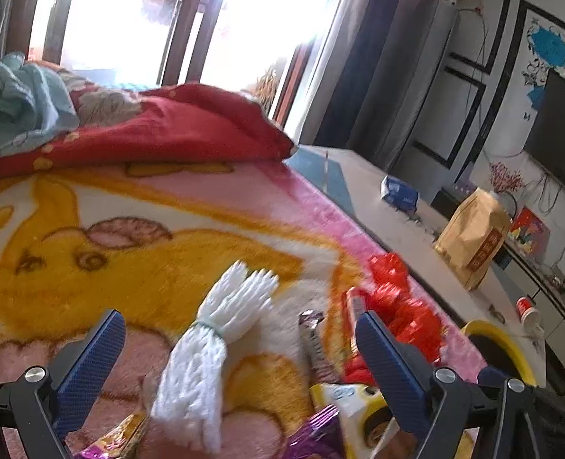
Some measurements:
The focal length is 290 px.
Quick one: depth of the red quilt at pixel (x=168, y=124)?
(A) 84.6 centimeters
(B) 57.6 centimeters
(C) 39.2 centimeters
C
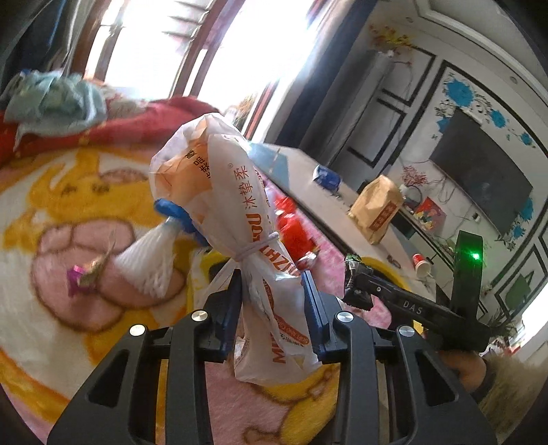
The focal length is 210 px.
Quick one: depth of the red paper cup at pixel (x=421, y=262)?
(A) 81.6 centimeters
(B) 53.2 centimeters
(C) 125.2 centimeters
A
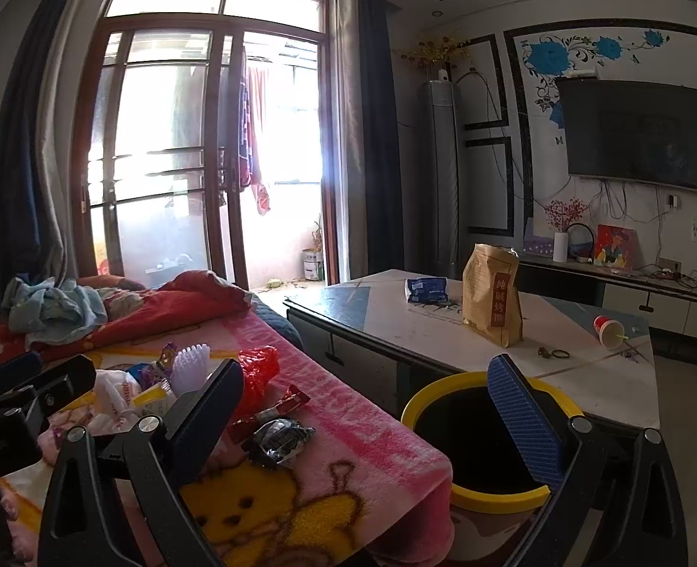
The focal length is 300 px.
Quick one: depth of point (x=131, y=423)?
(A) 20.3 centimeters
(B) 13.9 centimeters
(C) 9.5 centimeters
A
